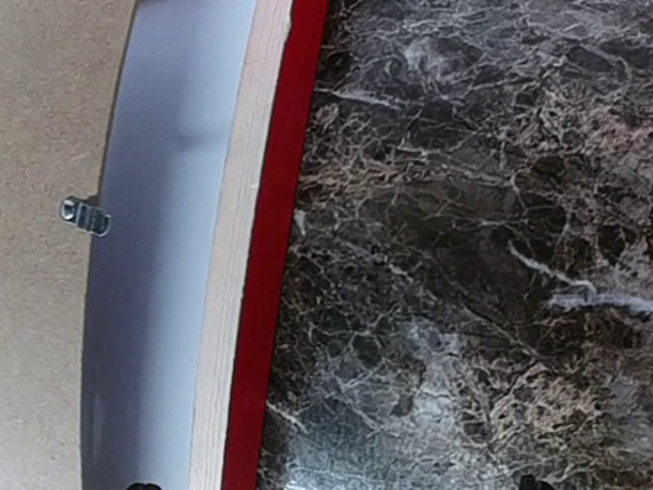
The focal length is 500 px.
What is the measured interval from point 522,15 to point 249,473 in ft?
0.581

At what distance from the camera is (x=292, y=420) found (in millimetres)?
163

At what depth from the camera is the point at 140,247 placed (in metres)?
0.209

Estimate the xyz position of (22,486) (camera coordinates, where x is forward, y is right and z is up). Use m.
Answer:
(0.148, -0.114, -0.089)

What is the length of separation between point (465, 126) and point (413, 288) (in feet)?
0.163

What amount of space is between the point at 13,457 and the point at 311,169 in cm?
15.2

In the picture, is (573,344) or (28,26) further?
(28,26)

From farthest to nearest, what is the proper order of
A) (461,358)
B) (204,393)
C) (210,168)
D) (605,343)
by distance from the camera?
(210,168), (204,393), (461,358), (605,343)

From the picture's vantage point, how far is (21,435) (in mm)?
147

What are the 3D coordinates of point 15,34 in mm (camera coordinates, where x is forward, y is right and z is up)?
(148, -114, 78)

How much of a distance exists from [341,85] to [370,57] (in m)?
0.014

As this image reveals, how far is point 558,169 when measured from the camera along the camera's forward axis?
124 millimetres

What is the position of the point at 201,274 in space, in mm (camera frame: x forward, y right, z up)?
(185, -47, -11)

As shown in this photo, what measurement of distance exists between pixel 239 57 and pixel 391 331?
114 millimetres

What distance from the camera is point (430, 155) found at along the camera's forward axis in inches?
5.65

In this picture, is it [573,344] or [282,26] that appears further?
[282,26]

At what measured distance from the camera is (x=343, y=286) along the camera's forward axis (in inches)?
6.14

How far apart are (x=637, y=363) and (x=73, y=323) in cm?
16.6

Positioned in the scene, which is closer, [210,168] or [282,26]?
[282,26]

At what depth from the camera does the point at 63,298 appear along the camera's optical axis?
14.6cm

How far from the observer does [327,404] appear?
0.156 m

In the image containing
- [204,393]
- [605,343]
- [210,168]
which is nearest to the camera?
[605,343]

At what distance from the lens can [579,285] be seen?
119 mm
